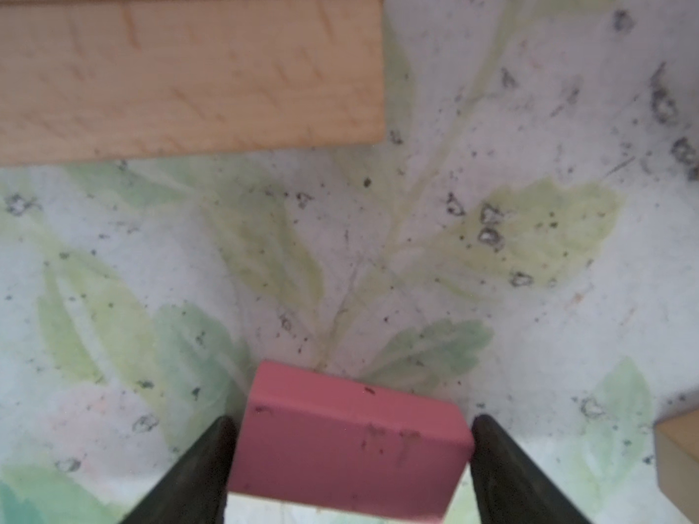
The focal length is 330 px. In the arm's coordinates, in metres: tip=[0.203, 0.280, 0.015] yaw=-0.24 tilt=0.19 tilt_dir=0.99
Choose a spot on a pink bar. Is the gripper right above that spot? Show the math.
Pink bar: at (347, 448)
Spot straight below the gripper: (349, 436)
Error right in the image ≈ -0.001 m
Error up in the image ≈ 0.006 m, after correcting for the viewing angle (in raw pixels, the point is below the landing spot)
Image right, in the arm's axes = (cos(yaw), sin(yaw)) = (cos(-0.24), sin(-0.24)) = (0.971, -0.238)
Image up, in the arm's axes = (-sin(yaw), cos(yaw)) = (0.238, 0.971)
Move = error right · image right + error up · image up = -0.001 · (0.971, -0.238) + 0.006 · (0.238, 0.971) = (0.000, 0.006) m
New position = tip + move = (0.203, 0.280) + (0.000, 0.006) = (0.203, 0.286) m
Distance to move = √(0.000² + 0.006²) = 0.006 m
Lined up (within 0.02 m)? 0.006 < 0.02, so yes
